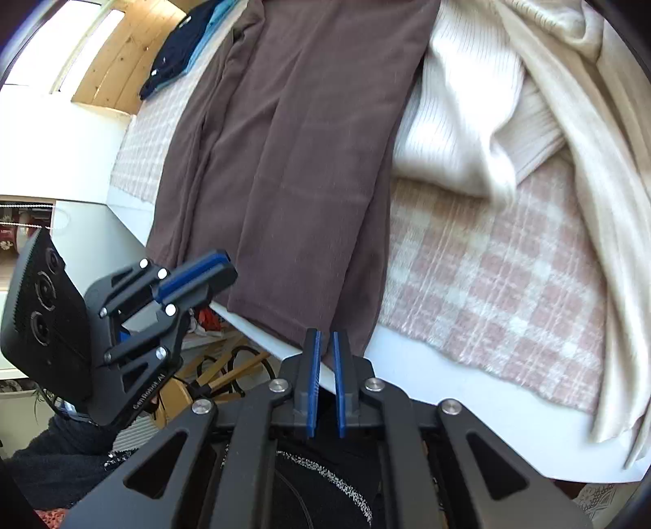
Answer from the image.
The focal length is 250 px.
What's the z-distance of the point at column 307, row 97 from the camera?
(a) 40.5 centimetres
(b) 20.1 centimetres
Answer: (b)
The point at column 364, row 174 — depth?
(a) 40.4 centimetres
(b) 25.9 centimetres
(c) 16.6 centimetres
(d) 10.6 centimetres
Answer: (c)
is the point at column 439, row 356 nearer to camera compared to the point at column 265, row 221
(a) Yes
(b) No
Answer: (a)
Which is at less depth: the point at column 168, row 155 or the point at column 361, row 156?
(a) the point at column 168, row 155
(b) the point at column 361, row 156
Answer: (b)
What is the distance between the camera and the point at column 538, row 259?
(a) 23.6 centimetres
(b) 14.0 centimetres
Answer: (b)
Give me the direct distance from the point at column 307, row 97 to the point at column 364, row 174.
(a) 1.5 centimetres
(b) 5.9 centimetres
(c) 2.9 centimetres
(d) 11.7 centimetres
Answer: (d)
